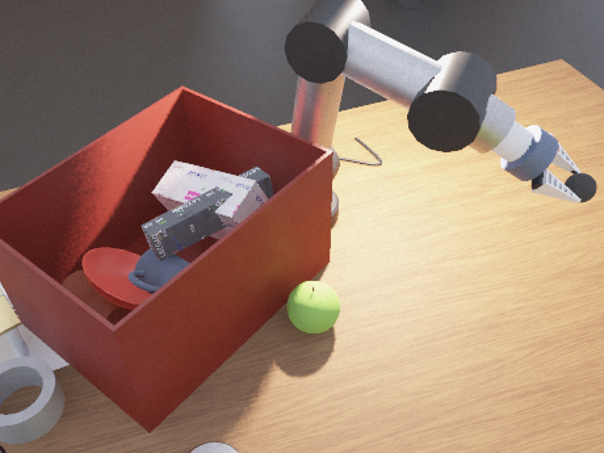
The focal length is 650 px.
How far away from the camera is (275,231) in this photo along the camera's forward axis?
34.44 inches

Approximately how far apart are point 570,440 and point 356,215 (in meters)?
0.484

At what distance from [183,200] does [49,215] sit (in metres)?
0.198

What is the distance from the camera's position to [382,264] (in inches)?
41.55

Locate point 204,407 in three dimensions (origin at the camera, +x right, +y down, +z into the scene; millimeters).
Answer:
(-132, 246, 862)

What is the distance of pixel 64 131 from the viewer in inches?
104.95

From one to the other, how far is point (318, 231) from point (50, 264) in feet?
1.355

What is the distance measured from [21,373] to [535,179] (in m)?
0.735

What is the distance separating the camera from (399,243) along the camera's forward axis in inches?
42.91

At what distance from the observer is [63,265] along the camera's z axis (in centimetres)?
98.6

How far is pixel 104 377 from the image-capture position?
2.696ft

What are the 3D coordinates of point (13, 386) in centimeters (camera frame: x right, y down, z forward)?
(-40.7, 22.6, 87.4)

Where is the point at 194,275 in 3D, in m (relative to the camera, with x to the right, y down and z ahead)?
(-0.127, 0.058, 0.764)

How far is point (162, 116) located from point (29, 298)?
36.1cm

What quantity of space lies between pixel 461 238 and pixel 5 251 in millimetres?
706

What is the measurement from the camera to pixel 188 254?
1.073 metres

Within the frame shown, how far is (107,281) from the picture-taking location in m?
0.949

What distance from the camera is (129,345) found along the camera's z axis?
2.350ft
